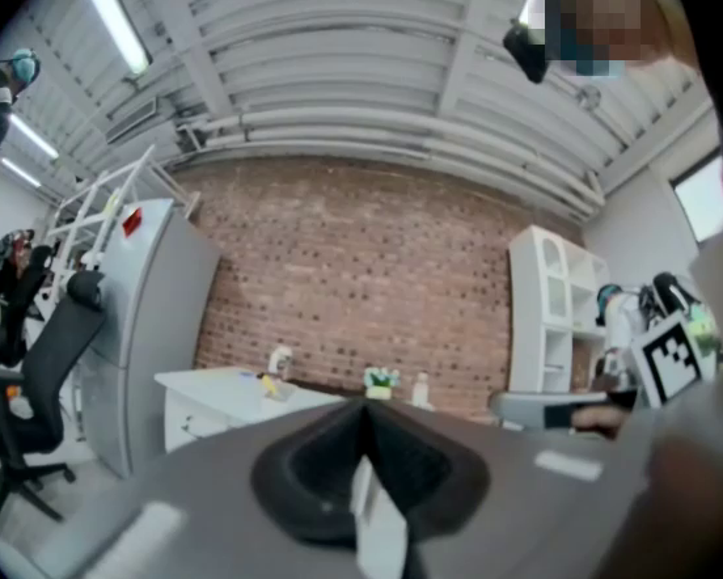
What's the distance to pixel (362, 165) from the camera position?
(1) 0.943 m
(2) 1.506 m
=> (2) 1.506 m
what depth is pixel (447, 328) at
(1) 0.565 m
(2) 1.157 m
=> (2) 1.157 m
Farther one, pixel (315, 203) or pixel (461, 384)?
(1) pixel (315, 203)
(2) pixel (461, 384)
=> (1) pixel (315, 203)
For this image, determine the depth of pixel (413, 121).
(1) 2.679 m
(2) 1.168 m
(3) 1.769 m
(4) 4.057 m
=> (2) 1.168 m
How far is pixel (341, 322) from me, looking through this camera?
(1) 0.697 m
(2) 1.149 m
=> (2) 1.149 m
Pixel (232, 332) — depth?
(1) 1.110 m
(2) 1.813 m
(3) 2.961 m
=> (1) 1.110 m
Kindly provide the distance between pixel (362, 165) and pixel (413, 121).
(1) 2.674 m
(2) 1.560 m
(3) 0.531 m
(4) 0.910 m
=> (3) 0.531 m
